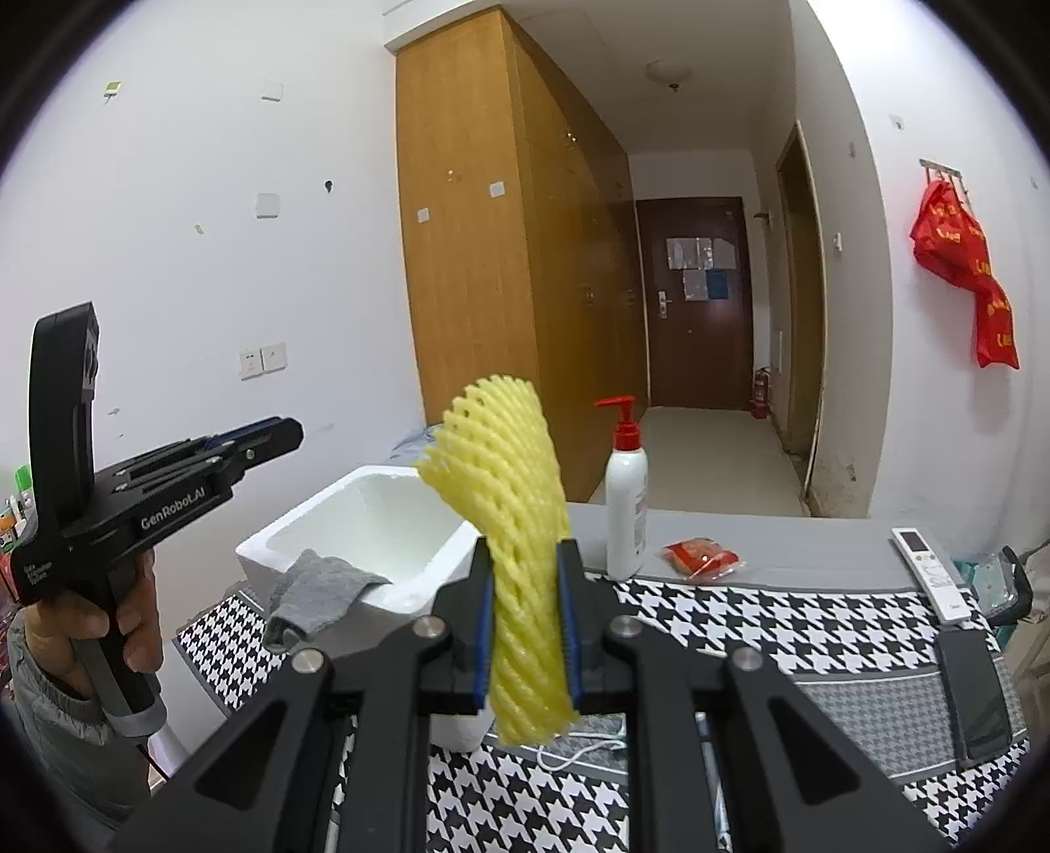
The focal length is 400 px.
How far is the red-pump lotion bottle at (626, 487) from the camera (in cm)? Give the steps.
True span ≈ 4.5 cm
Opposite edges: (604, 489), (648, 486)
Span in pixels = √((648 − 604)² + (489 − 486)²) = 44 px
Depth = focal length × true span / span in pixels = 400 × 4.5 / 44 = 40.9 cm
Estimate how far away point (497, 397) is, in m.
0.14
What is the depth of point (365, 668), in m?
0.07
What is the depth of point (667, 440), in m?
2.92
